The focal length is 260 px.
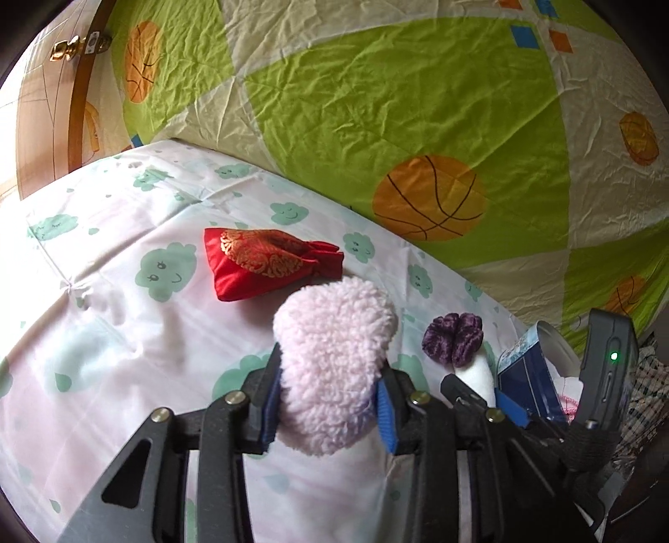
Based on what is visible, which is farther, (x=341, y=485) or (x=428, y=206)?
(x=428, y=206)

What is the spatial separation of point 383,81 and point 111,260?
0.329 metres

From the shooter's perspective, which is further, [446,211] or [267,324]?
[446,211]

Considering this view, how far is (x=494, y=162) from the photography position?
0.796 ft

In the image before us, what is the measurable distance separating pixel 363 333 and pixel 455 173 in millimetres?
278

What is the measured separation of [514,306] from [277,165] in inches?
19.12

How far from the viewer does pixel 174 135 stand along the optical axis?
32.6 cm

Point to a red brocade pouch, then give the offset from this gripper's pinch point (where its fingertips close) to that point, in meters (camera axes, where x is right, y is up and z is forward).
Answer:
(264, 261), offset (-0.044, 0.052, 0.045)

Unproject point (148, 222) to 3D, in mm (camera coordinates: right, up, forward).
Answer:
(-167, 59, 190)

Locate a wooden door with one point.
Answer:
(46, 125)

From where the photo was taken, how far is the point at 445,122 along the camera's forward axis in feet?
0.767

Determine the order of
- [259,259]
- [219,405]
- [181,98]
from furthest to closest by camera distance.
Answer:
[181,98] > [259,259] > [219,405]

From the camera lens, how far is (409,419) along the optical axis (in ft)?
0.236

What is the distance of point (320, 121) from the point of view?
0.904ft

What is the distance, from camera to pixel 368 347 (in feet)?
0.314

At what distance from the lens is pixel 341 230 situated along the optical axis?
1.069 feet

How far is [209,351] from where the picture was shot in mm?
142

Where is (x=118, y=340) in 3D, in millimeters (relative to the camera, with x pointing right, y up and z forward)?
(-126, -33, 114)

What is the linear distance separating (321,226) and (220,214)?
125 millimetres
